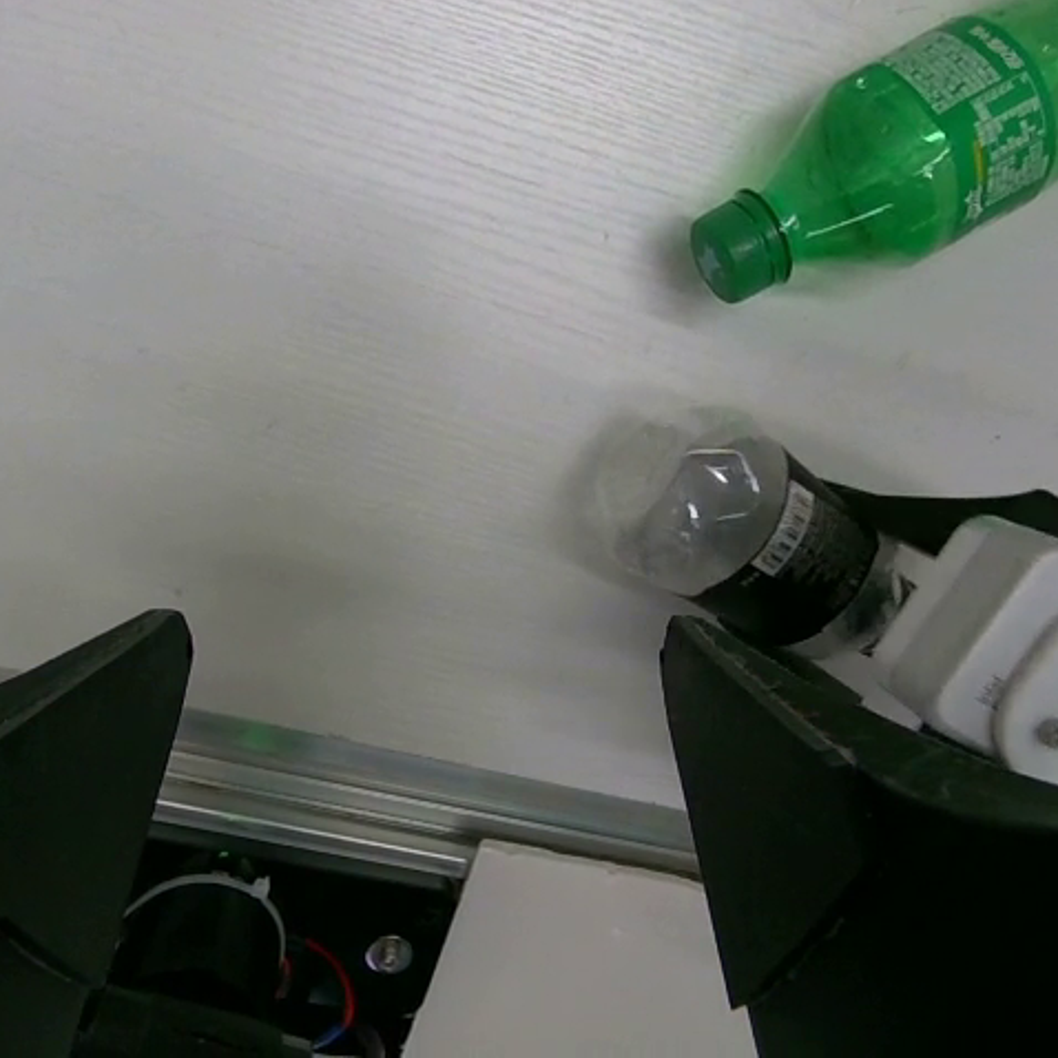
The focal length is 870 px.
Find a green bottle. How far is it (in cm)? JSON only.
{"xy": [952, 129], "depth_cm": 24.0}
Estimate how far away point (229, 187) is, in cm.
28.3
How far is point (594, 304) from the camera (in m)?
0.304
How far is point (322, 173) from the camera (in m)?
0.284
